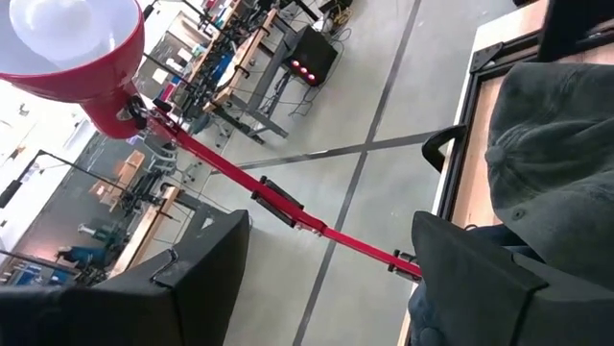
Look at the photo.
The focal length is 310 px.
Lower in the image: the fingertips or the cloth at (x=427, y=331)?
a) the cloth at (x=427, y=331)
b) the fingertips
a) the cloth at (x=427, y=331)
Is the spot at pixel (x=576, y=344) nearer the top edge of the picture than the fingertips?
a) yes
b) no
b) no
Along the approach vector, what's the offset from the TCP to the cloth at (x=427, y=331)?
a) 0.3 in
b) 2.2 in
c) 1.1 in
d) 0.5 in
b) 2.2 in
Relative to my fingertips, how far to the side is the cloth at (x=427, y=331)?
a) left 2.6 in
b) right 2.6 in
b) right 2.6 in
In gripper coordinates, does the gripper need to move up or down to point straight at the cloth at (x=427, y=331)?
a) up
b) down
b) down
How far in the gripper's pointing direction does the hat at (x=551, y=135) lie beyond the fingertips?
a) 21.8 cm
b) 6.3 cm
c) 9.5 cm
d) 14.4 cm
d) 14.4 cm
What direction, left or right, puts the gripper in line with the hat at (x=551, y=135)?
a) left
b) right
b) right
